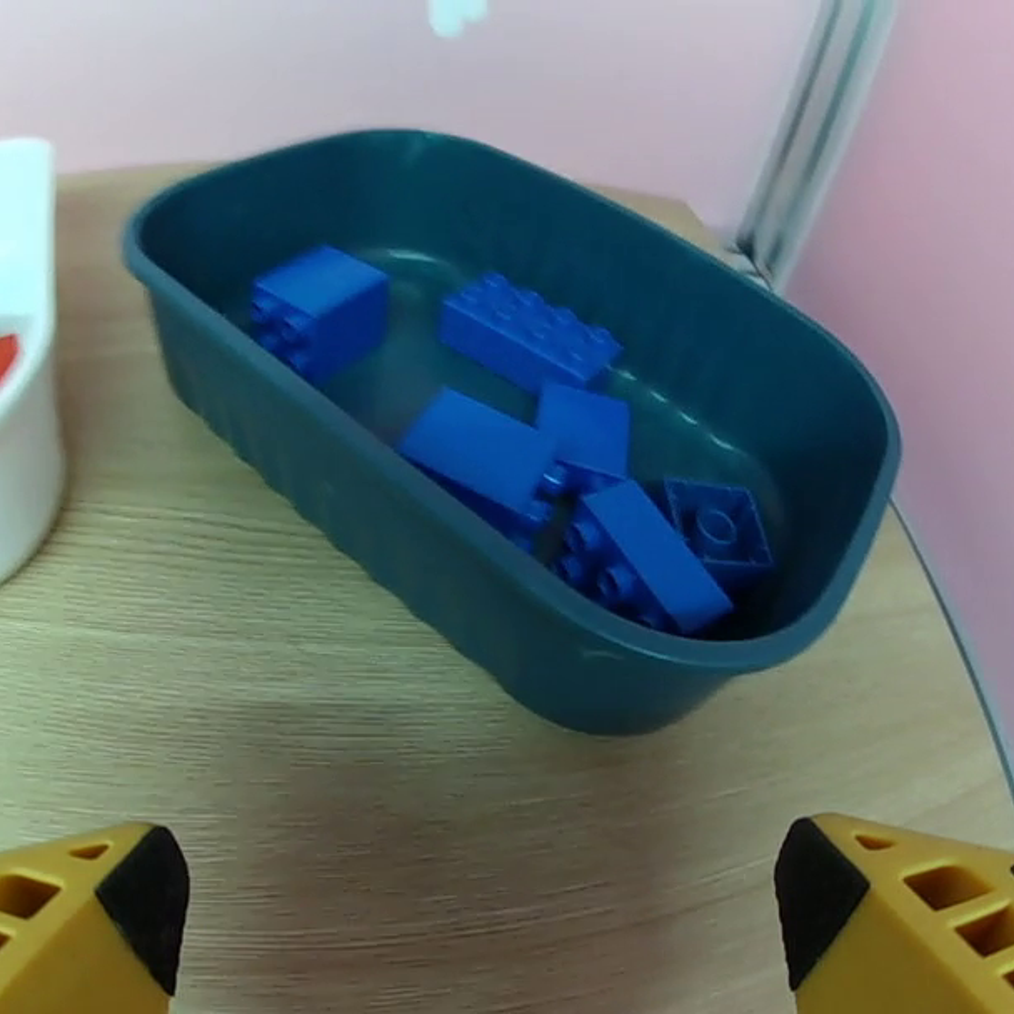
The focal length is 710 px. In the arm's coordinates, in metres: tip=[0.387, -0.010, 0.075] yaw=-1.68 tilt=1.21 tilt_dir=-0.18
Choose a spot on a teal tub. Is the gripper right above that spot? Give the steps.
Teal tub: pixel (451, 549)
Spot straight below the gripper: (429, 935)
Offset right in the picture ~ -0.004 m
Offset up in the picture ~ 0.069 m
Picture right, in the arm's axes = (cos(yaw), sin(yaw)) = (cos(-1.68), sin(-1.68)) = (-0.109, -0.994)
Picture up, in the arm's axes = (-sin(yaw), cos(yaw)) = (0.994, -0.109)
Move = offset right * picture right + offset up * picture up = -0.004 * (-0.109, -0.994) + 0.069 * (0.994, -0.109) = (0.069, -0.004) m
Goal = tip + move = (0.387, -0.010) + (0.069, -0.004) = (0.456, -0.014) m
Distance to move = sqrt(0.069**2 + (-0.004)**2) = 0.069 m
Lined up (within 0.02 m)? 0.069 >= 0.02, so no
